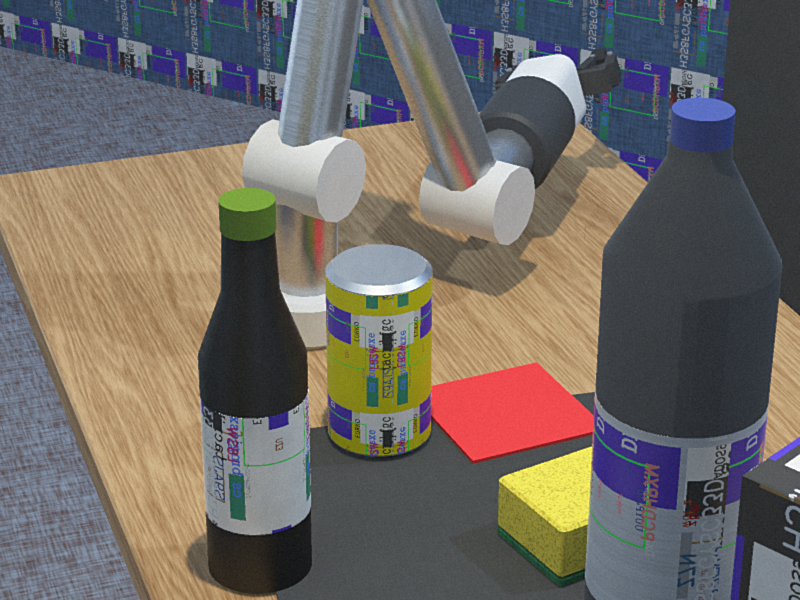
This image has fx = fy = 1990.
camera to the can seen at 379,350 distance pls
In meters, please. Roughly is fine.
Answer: about 1.2 meters
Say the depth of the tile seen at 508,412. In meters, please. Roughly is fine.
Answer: about 1.3 meters
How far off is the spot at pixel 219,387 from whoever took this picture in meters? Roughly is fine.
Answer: about 1.1 meters
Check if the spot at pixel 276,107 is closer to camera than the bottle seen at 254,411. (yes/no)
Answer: no
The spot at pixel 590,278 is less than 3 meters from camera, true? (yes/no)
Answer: yes
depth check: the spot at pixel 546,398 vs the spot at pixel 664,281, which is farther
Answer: the spot at pixel 546,398
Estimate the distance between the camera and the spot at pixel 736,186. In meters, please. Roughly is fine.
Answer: about 1.0 meters
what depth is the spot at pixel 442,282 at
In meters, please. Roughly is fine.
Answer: about 1.5 meters
